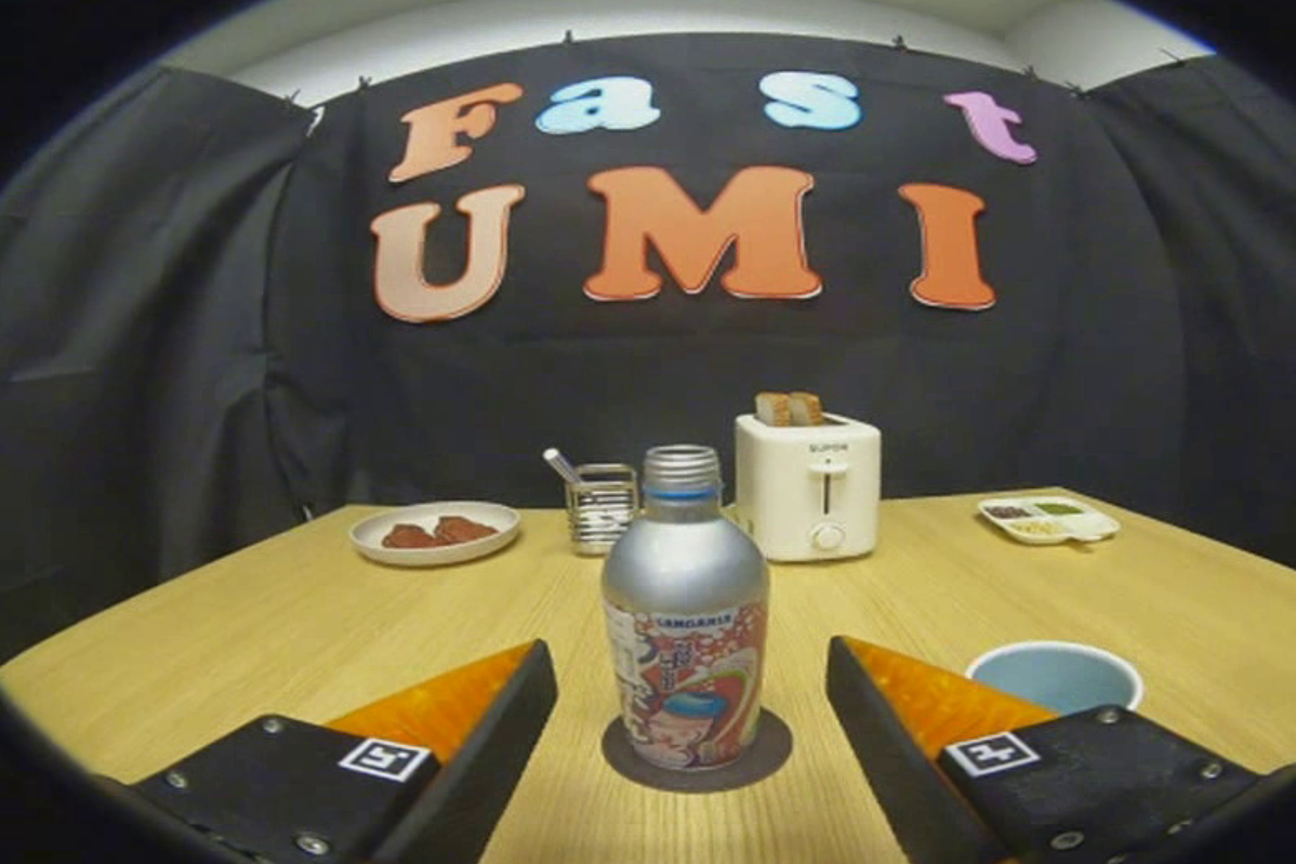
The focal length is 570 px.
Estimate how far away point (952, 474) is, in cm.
76.9
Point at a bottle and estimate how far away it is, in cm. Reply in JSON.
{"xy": [686, 575], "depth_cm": 16.7}
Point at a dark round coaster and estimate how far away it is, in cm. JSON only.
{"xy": [767, 752], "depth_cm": 20.1}
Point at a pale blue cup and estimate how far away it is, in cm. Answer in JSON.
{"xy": [1053, 674], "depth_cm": 15.9}
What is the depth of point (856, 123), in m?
0.669
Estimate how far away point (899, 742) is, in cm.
8.4
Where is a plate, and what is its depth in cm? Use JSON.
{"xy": [1038, 517], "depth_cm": 49.9}
